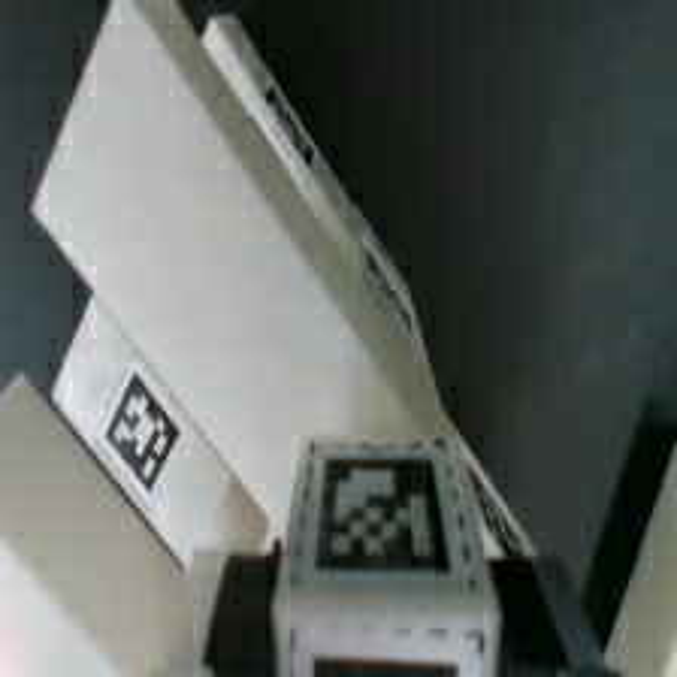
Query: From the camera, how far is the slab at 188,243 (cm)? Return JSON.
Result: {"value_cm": 9.1}
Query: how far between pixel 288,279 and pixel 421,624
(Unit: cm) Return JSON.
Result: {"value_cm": 4.6}
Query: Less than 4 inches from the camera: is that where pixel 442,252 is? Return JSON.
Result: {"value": false}
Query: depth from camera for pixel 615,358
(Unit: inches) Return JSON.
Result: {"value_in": 8.0}
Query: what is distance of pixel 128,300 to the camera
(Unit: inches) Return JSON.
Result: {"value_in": 3.6}
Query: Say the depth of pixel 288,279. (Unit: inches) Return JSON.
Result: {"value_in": 3.7}
